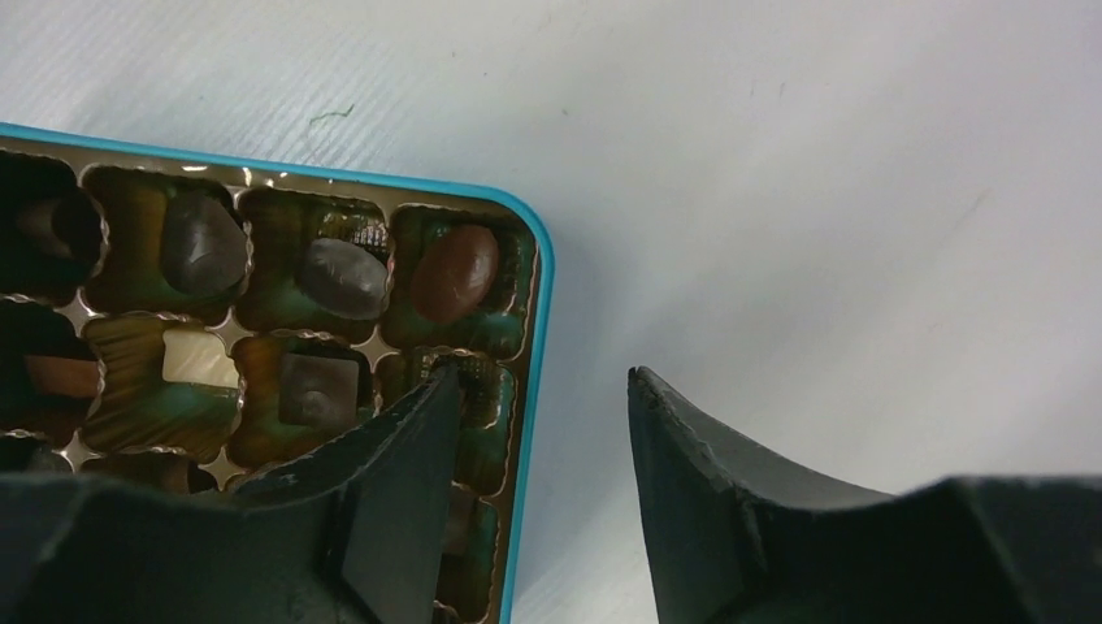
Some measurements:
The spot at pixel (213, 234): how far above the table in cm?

4.2 cm

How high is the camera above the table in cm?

21.1 cm

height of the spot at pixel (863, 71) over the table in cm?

0.0 cm

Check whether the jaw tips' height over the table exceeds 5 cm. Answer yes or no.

Yes

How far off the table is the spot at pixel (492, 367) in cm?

4.5 cm

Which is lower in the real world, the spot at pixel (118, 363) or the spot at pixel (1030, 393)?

The spot at pixel (1030, 393)

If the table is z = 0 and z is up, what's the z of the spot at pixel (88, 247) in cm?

4.7 cm

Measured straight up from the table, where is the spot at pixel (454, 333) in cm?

4.3 cm

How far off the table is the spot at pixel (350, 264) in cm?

4.0 cm

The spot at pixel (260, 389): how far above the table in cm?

3.8 cm

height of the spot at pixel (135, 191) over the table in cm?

4.6 cm

